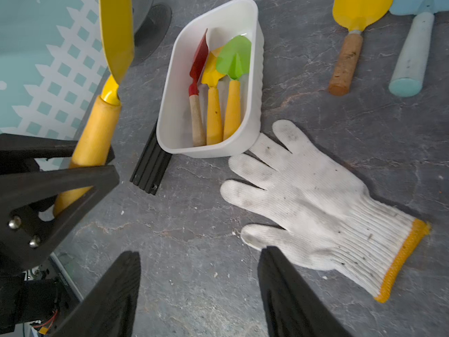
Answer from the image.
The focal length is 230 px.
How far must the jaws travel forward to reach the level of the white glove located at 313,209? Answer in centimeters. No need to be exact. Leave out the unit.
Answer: 14
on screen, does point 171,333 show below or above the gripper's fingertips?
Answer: below
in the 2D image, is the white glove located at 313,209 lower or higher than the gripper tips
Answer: higher
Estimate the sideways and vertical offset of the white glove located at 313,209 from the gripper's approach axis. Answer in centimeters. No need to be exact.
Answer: right: 13, down: 10
